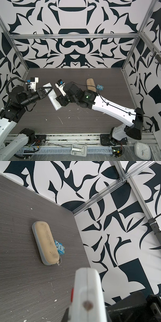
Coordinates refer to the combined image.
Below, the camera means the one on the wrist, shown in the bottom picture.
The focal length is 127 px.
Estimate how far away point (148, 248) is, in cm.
74.9
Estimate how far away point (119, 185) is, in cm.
86.2
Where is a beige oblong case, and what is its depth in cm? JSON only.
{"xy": [46, 242], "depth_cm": 50.7}
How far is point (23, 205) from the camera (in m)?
0.549
